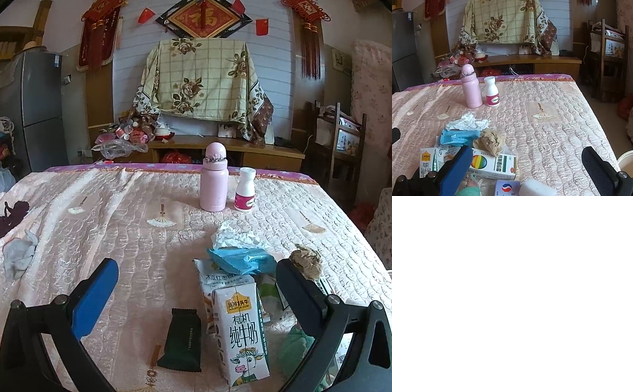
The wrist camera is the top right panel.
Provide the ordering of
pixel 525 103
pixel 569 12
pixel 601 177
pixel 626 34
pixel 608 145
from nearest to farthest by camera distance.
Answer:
pixel 601 177 → pixel 608 145 → pixel 525 103 → pixel 626 34 → pixel 569 12

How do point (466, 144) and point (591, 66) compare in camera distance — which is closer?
point (466, 144)

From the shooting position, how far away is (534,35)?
1379 mm

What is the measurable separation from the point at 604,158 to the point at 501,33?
161.1cm

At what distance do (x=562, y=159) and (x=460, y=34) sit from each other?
1697 mm

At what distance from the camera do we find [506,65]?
1.556 m

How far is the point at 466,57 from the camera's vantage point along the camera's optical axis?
150.6 centimetres

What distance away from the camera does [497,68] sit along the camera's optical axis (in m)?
1.595

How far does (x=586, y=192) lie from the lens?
17.0 cm

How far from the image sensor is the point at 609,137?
2.532 feet

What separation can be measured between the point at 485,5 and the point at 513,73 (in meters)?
0.954

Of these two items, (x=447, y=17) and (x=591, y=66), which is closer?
(x=591, y=66)

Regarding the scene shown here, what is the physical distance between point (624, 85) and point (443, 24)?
101.29 inches

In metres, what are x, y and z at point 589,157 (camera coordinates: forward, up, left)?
(0.081, -0.046, -0.059)

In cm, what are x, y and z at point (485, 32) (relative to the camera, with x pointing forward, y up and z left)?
(150.3, 83.3, 36.1)

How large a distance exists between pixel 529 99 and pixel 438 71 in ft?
4.769

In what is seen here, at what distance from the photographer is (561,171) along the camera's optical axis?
22.8 centimetres

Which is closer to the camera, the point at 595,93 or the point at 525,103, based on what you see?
the point at 525,103

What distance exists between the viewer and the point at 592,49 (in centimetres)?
130.0

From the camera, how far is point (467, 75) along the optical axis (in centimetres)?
44.7

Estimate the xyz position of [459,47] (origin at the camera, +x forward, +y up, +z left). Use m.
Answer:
(1.513, 0.652, 0.690)

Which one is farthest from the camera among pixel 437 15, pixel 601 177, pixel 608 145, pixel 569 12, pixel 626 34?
pixel 437 15

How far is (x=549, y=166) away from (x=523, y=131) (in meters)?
0.132
